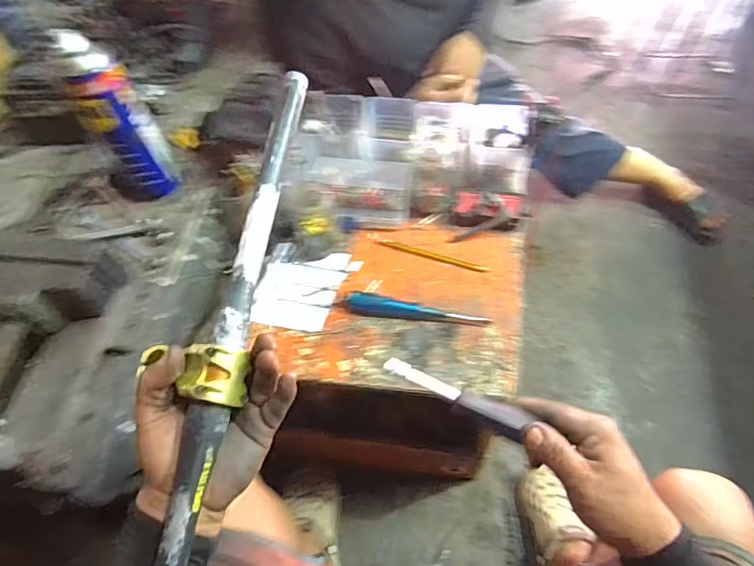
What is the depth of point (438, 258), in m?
0.722
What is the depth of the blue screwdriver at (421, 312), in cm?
66.4
